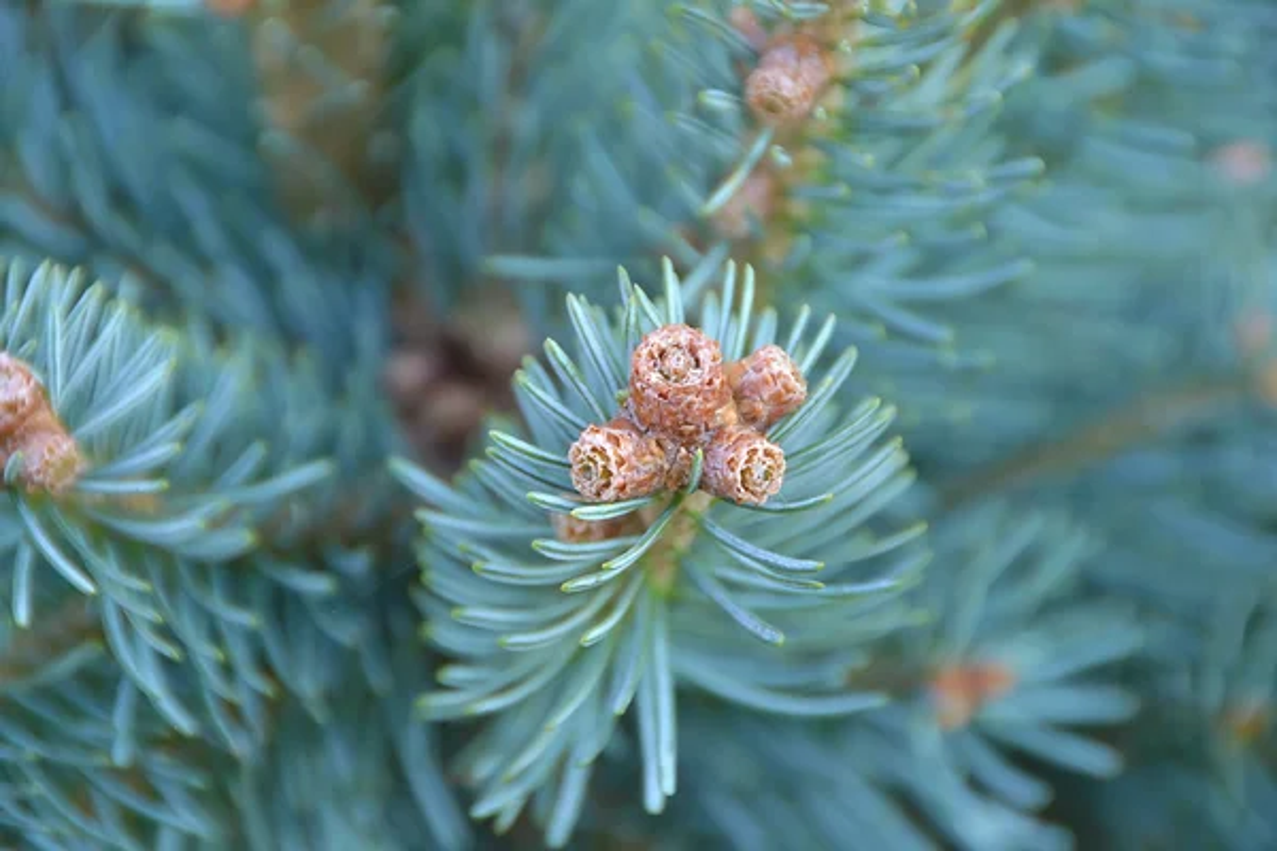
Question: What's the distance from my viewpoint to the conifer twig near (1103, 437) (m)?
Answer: ~0.270 meters

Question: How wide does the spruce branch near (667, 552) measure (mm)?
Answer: ~45 millimeters

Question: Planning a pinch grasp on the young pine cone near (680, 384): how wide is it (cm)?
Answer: ~0.9 centimeters

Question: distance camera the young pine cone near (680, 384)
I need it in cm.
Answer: ~17.7 centimeters

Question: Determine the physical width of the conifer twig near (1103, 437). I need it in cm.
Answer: ~0.5 centimeters

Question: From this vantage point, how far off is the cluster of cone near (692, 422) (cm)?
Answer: ~17.9 centimeters

